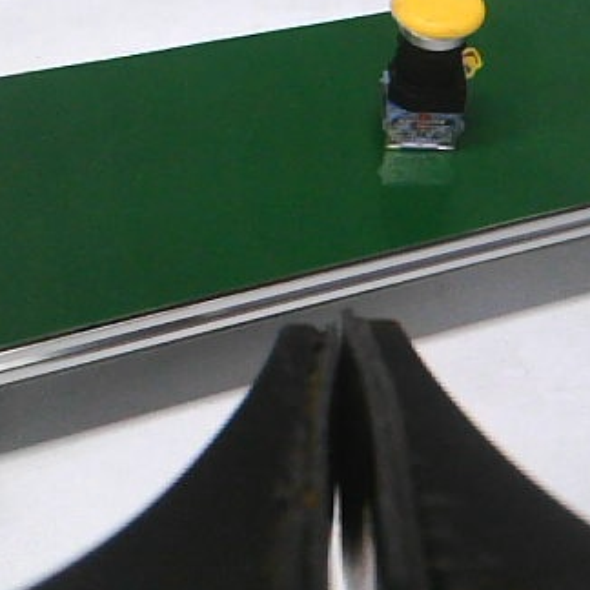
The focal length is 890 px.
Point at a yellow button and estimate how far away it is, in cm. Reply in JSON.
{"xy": [432, 6], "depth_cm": 35.9}
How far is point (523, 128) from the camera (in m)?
0.412
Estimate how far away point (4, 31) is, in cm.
54.5
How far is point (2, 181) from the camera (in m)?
0.375
